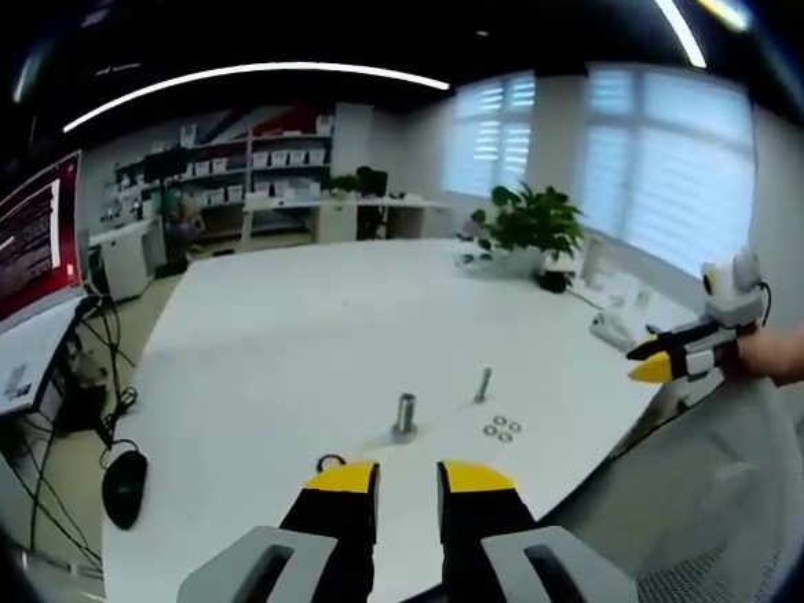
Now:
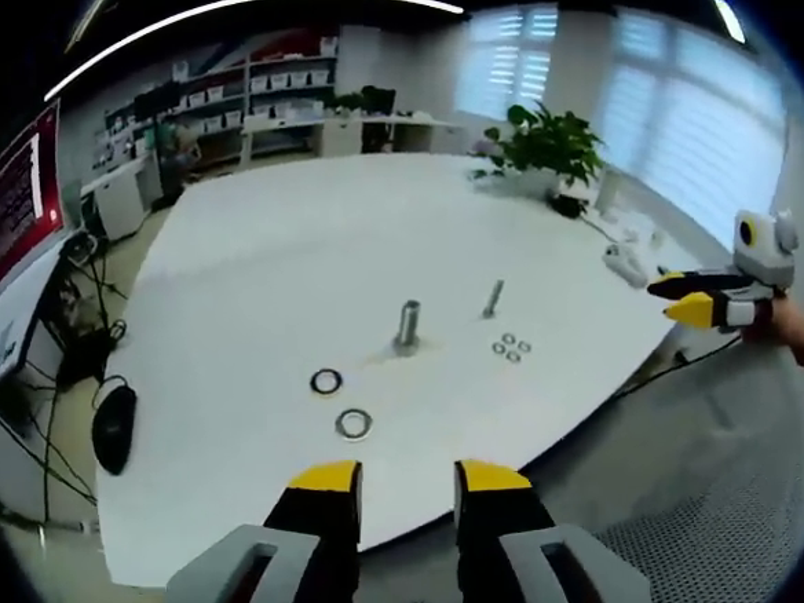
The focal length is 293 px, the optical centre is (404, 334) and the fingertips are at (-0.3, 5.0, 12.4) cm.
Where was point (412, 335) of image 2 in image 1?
[409, 423]
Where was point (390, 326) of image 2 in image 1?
[388, 415]
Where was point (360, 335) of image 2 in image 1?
[358, 419]
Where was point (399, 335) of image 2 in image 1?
[398, 423]
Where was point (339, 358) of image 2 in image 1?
[341, 443]
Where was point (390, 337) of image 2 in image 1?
[389, 425]
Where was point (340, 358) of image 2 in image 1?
[342, 443]
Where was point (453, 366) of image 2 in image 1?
[448, 450]
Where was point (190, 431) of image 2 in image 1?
[199, 500]
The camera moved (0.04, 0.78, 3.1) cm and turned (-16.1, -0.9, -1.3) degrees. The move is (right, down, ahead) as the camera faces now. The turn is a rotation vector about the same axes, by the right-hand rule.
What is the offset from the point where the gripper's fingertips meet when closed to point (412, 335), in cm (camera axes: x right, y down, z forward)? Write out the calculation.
Match in image 1: (409, 423)
Lens distortion: small
Corrected for the turn = (409, 423) rotated by (16.1, 0.9, 1.3) degrees = (412, 338)
Disparity in y = 338 − 335 = 3 px, too small to triangulate
Estimated depth ≈ 32.8 cm
Right of the camera = (x − centre x) × depth ÷ focal length = (412 − 404) × 32.8 ÷ 293 = 0.9 cm
Down from the camera = (y − centre y) × depth ÷ focal length = (335 − 334) × 32.8 ÷ 293 = 0.1 cm
Offset = (right, down, depth) − fingertips = (0.9, 0.1, 32.8) − (-0.3, 5.0, 12.4) = (1.2, -4.9, 20.4) cm
If I closed now, would that point be between the fingertips? no
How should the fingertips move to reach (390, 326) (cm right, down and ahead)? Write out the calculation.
Match in image 1: (388, 415)
Lens distortion: small
Corrected for the turn = (388, 415) rotated by (16.1, 0.9, 1.3) degrees = (392, 330)
Disparity in y = 330 − 326 = 4 px, too small to triangulate
Estimated depth ≈ 37.4 cm
Right of the camera = (x − centre x) × depth ÷ focal length = (390 − 404) × 37.4 ÷ 293 = -1.8 cm
Down from the camera = (y − centre y) × depth ÷ focal length = (326 − 334) × 37.4 ÷ 293 = -1.0 cm
Offset = (right, down, depth) − fingertips = (-1.8, -1.0, 37.4) − (-0.3, 5.0, 12.4) = (-1.5, -6.0, 25.0) cm
If I closed now, would that point be between the fingertips? no
